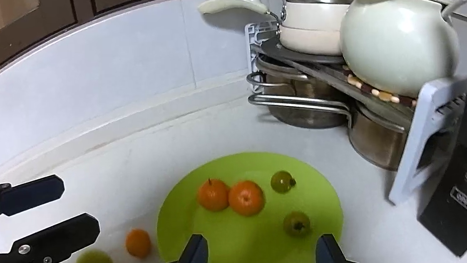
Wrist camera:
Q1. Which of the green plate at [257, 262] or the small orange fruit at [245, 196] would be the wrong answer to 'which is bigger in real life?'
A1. The small orange fruit.

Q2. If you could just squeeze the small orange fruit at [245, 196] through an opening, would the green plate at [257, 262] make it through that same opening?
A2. No.

